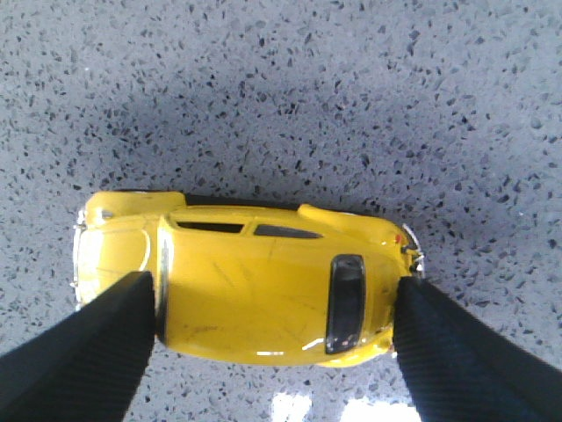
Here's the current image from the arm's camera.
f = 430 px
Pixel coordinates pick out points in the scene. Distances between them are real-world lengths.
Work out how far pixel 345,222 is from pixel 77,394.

About 7.5 centimeters.

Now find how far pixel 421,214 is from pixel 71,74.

Roughly 13.0 centimeters.

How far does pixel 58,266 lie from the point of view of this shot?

The depth is 16.0 centimeters.

